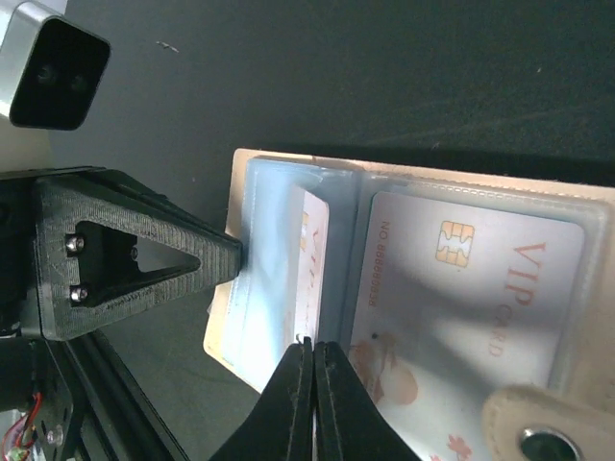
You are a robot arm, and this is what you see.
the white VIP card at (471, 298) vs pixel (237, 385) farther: pixel (237, 385)
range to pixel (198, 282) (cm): 15.8
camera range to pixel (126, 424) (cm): 24.6
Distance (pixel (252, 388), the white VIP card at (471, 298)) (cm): 11.1
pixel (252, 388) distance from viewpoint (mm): 169
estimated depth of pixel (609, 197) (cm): 8.2
